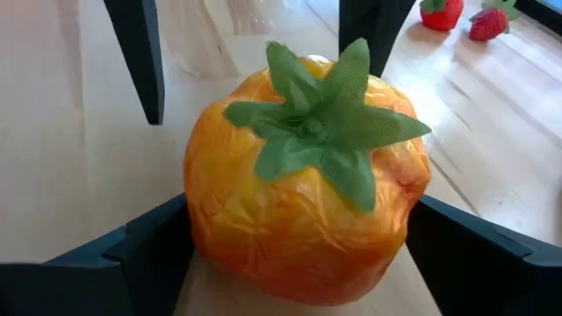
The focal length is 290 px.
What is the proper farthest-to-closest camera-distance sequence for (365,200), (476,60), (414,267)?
(476,60) > (414,267) > (365,200)

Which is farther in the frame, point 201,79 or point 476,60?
point 476,60

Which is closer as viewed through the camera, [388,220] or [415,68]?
[388,220]

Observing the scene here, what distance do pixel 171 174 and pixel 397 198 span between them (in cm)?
9.4

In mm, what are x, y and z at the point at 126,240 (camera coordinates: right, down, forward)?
(-35, 19, 65)

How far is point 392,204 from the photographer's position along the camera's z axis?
0.235ft

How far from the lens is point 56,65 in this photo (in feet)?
0.505

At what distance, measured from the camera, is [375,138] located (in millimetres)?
71

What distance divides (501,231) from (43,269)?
9.8cm

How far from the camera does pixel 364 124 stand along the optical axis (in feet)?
0.235

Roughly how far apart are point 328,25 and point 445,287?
0.227 meters

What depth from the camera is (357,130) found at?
72 mm

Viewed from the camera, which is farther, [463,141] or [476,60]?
[476,60]

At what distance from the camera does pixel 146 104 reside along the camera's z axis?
105mm

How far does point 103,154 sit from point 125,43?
53 mm

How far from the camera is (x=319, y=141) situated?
0.242ft

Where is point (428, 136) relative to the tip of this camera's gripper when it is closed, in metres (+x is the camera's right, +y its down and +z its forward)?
(0.083, -0.032, 0.071)

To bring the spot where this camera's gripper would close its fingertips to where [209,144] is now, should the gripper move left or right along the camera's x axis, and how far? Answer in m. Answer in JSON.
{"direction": "left", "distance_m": 0.030}

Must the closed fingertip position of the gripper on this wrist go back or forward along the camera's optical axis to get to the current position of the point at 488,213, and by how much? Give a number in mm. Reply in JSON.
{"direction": "forward", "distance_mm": 41}

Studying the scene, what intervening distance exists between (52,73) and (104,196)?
8.6cm

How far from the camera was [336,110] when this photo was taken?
7.3cm

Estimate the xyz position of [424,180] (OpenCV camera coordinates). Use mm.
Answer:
(40, 6, 78)

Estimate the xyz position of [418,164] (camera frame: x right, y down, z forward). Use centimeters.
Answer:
(3.7, 0.2, 7.7)

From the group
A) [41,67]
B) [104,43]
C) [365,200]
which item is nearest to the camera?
[365,200]

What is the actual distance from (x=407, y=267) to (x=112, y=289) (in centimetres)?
11.1

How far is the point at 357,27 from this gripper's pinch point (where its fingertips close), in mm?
82

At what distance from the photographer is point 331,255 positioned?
68 mm
